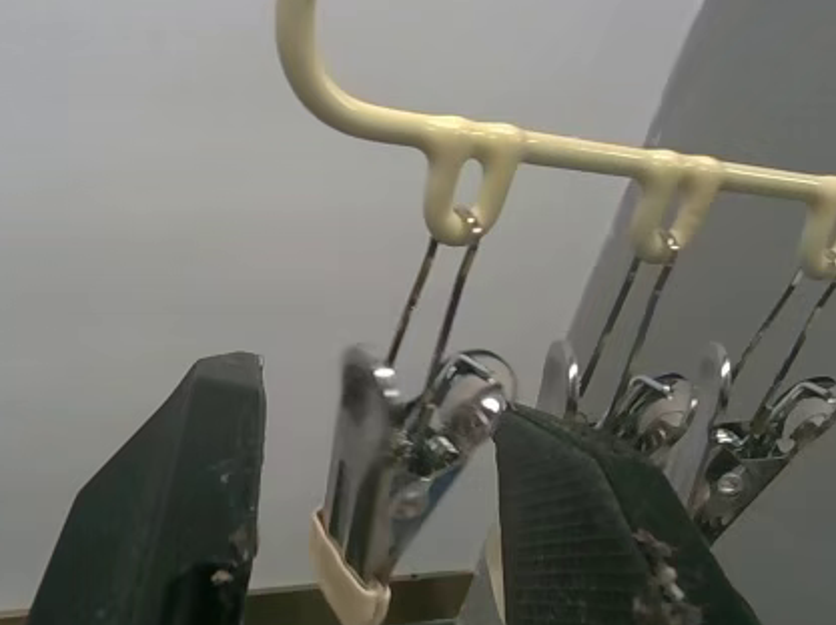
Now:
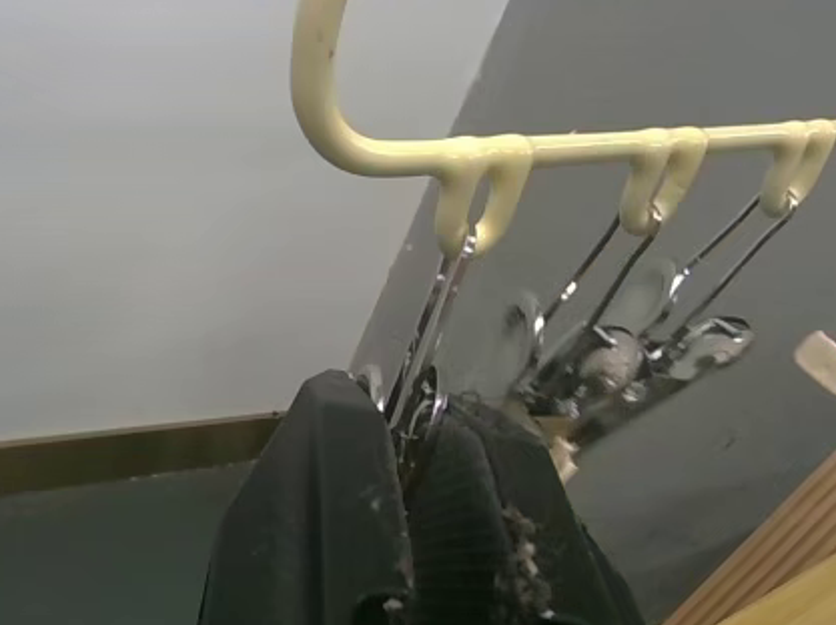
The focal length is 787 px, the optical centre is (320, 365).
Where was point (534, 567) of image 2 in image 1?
on the gripper
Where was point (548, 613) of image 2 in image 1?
on the gripper
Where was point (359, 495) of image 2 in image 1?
on the gripper
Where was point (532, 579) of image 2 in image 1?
on the gripper
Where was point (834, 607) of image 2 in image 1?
out of view
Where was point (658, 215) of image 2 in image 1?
moved
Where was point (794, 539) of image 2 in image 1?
out of view
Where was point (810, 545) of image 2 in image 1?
out of view
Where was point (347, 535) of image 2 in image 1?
on the gripper
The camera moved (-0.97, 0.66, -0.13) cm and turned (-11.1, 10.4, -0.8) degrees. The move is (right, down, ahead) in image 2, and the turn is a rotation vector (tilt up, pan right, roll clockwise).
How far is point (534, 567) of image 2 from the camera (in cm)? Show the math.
Same point in image 1: it moves with the camera, so can't triangulate
Depth ≈ 6.6 cm
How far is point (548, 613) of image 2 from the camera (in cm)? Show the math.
Same point in image 1: it moves with the camera, so can't triangulate
Depth ≈ 6.4 cm
